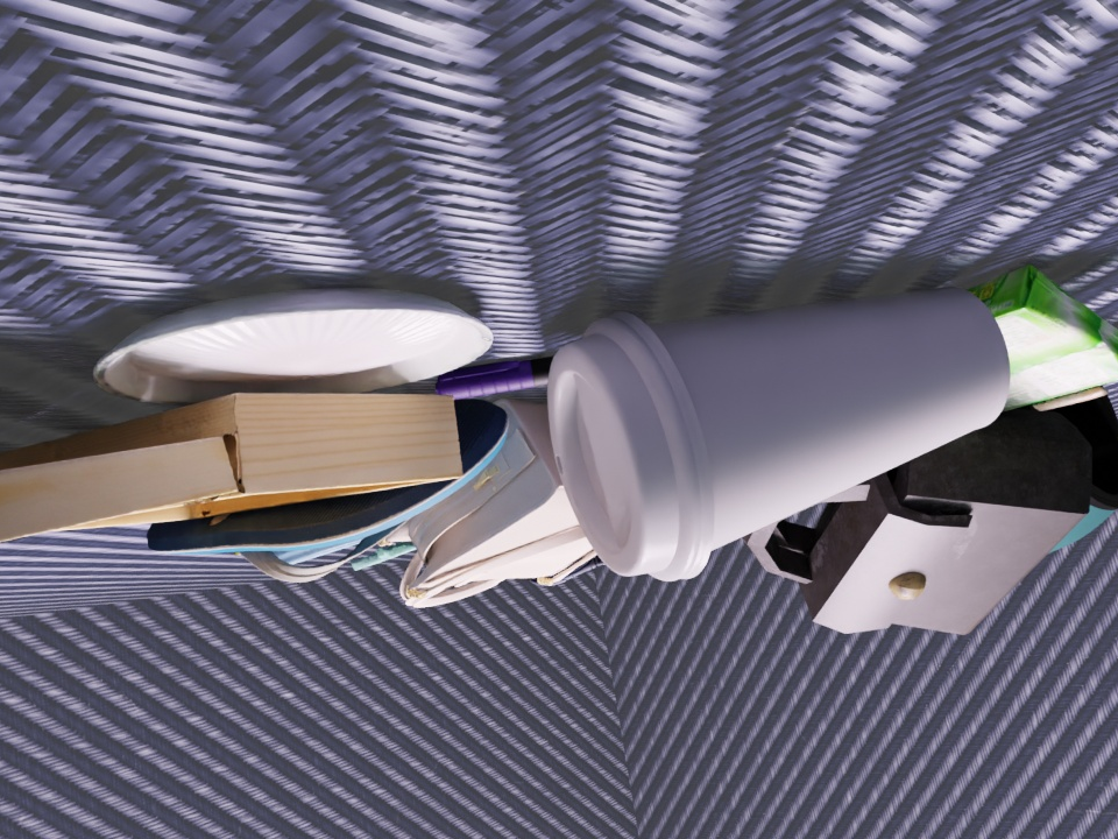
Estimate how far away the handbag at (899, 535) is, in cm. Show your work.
Opposite edges: (771, 573), (1077, 429)
Real size across the line of sight ≈ 23.0 cm
Size in pixels = sqrt((1077 - 771)^2 + (573 - 429)^2) = 338 px
Focal length ≈ 1070 px
Depth = focal length * real size / size in pixels = 1070 * 23.0 / 338 = 72.8 cm
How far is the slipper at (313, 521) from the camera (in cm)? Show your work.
Opposite edges: (151, 549), (500, 407)
Real size across the line of sight ≈ 23.7 cm
Size in pixels = sqrt((500 - 151)^2 + (549 - 407)^2) = 377 px
Depth = focal length * real size / size in pixels = 1070 * 23.7 / 377 = 67.3 cm
